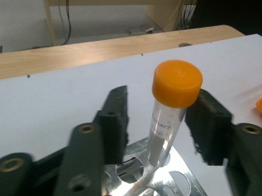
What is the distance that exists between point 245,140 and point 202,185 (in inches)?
6.12

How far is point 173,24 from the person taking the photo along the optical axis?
172.9cm

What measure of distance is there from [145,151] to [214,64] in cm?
30.5

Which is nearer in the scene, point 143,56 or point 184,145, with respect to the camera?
point 184,145

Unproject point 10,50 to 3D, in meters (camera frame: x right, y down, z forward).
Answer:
(-0.925, -0.368, 1.397)

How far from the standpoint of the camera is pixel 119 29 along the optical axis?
1805mm

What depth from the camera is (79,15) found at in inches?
74.53

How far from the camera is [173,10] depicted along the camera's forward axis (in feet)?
5.467

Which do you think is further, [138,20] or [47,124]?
[138,20]

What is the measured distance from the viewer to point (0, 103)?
0.232 meters

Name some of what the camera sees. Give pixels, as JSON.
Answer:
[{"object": "orange cap", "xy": [178, 82]}]

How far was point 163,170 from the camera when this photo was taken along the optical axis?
121 mm

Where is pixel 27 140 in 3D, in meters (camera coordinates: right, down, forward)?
(-0.115, 0.048, 0.202)

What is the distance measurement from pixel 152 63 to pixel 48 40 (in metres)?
1.501

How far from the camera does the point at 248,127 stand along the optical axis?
0.229 feet

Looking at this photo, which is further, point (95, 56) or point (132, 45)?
point (132, 45)

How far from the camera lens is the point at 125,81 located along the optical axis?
290 millimetres

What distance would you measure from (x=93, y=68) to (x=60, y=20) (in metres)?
1.484
